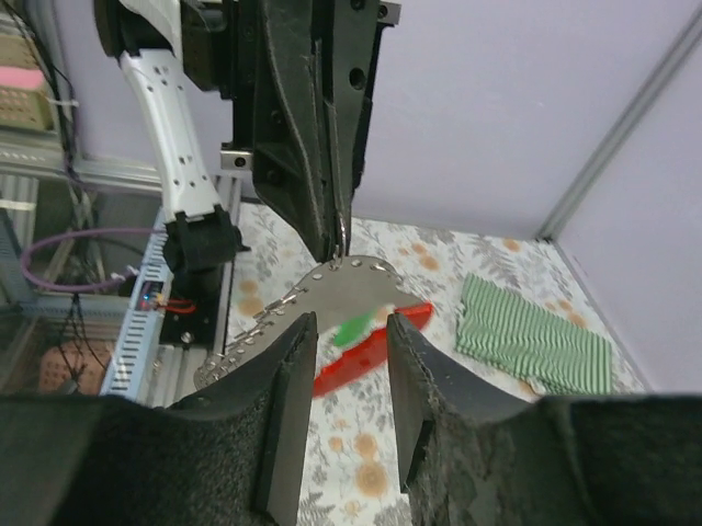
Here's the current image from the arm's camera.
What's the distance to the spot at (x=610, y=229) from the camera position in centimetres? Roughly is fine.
88 centimeters
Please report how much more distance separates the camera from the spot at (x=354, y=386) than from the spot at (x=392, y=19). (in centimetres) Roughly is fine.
38 centimeters
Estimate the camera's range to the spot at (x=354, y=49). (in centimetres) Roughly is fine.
18 centimeters
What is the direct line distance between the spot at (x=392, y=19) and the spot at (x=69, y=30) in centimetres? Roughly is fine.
66 centimeters
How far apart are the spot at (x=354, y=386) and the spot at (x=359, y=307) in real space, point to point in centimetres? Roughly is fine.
42 centimeters
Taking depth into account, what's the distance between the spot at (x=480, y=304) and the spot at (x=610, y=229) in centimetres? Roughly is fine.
36 centimeters
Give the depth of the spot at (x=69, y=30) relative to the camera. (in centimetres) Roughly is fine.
64 centimeters
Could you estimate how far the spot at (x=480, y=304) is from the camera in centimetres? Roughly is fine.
76 centimeters
